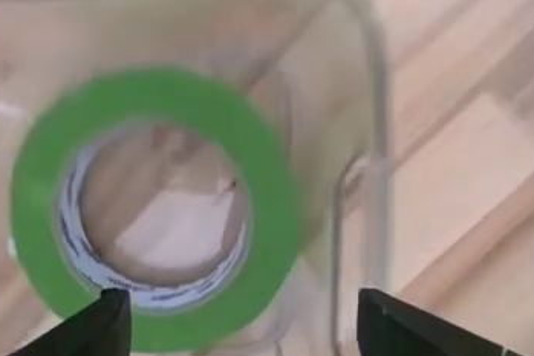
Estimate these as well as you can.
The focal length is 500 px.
1. Do you know how wide the green tape roll at (143,93) is (cm)?
11.8
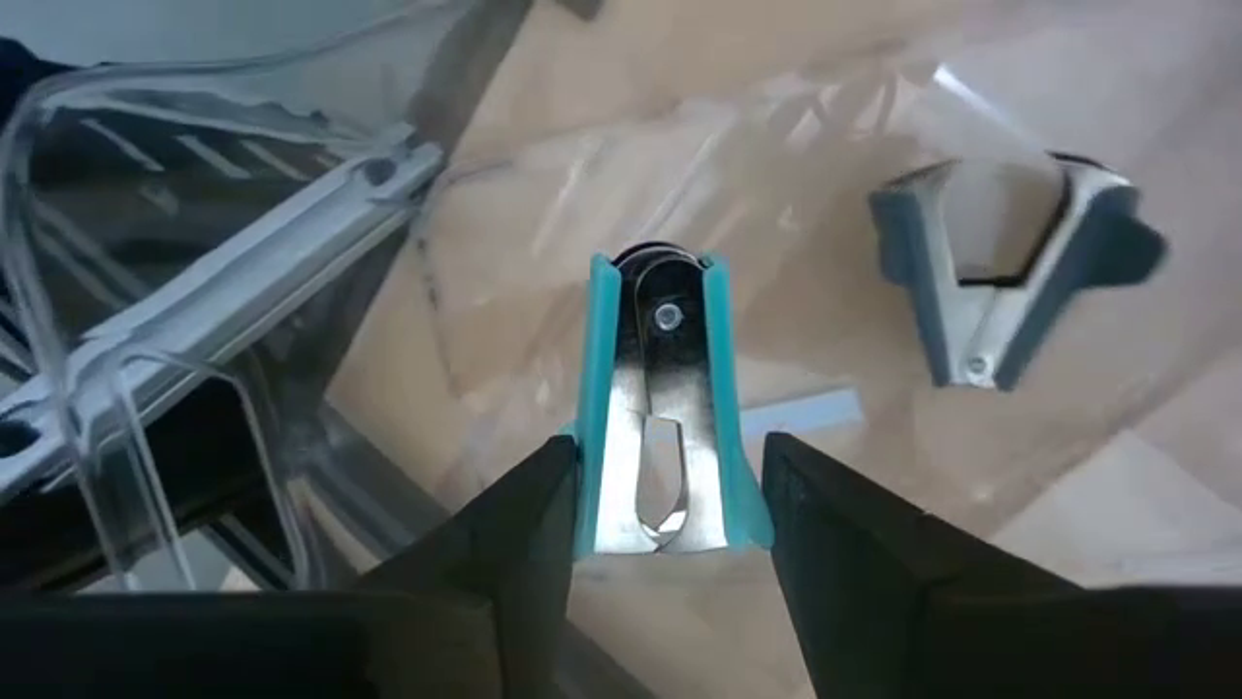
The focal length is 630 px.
2. Do you know how wide the teal-handled staple remover is (cm)?
2.5
